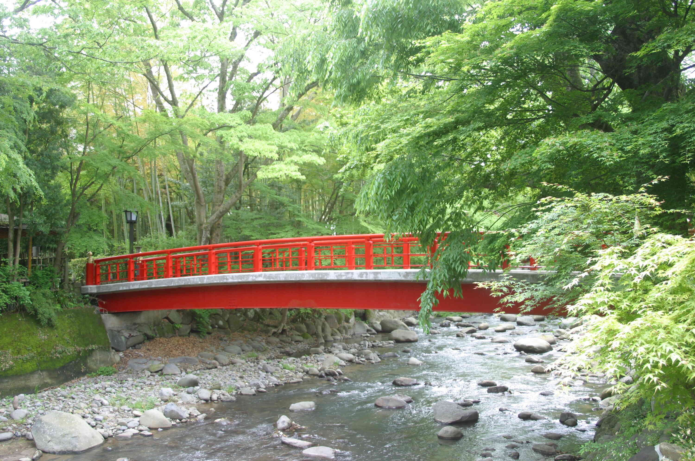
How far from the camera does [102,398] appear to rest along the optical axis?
10.0 m

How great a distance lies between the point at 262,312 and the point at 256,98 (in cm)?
773

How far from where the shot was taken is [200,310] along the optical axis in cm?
1611

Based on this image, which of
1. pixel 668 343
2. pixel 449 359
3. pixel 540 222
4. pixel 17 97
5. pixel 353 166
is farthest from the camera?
pixel 449 359

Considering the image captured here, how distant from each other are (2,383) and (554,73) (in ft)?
39.1

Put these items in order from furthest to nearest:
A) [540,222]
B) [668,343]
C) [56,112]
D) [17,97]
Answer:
[56,112]
[17,97]
[540,222]
[668,343]

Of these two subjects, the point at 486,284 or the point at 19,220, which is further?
the point at 19,220

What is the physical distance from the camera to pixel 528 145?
730 cm

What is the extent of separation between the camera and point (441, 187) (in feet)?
23.2

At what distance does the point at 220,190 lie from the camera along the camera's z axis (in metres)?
17.1

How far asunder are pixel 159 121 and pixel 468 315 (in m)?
16.2

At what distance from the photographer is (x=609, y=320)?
4.01 m

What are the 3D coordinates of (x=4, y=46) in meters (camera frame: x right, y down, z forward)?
(-6.68, -3.58, 9.41)

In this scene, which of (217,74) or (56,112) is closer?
(56,112)

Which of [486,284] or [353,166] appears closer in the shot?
[486,284]

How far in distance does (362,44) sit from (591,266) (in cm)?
499

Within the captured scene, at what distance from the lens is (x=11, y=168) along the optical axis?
8.20m

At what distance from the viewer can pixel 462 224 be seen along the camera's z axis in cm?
759

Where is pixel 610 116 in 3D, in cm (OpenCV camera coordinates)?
(339, -146, 623)

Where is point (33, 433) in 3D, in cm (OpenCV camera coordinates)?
(-527, 340, 810)

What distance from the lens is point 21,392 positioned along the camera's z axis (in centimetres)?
1027

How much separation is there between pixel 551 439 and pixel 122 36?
13.5m

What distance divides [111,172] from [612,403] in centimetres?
1291
